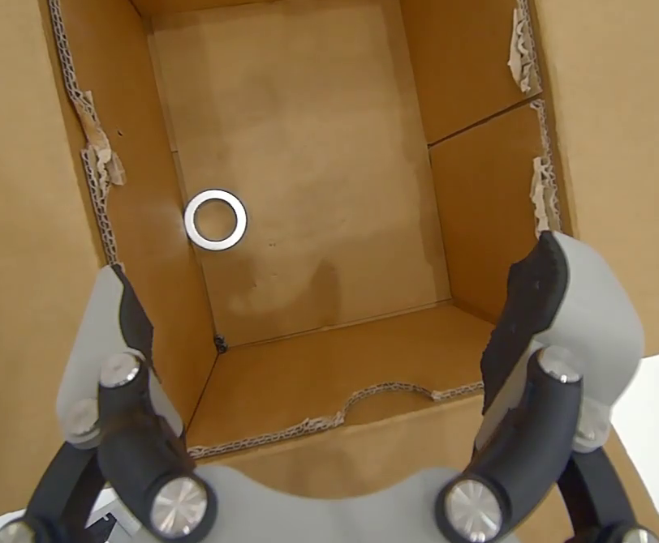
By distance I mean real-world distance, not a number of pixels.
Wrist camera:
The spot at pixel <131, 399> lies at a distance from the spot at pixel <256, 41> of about 12.7 inches.
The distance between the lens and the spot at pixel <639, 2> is 7.1 inches.
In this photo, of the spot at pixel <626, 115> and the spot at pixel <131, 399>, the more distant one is the spot at pixel <626, 115>.
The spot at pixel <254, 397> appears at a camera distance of 10.0 inches.
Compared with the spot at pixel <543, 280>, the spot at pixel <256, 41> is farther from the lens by 8.8 inches.
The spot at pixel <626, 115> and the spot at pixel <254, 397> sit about 10.6 inches from each other.
